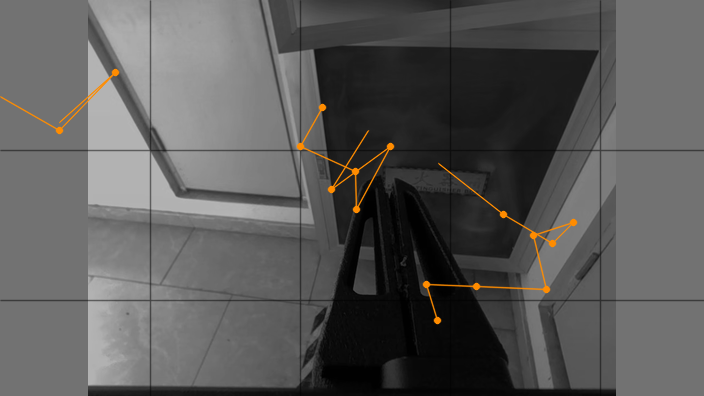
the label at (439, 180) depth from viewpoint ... 0.935 metres.
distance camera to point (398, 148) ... 0.890 metres.
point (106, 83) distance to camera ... 1.142 metres.
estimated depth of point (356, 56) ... 0.748 metres.
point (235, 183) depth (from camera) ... 1.403 metres.
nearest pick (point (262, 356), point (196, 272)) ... Point (262, 356).
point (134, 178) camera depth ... 1.438 metres.
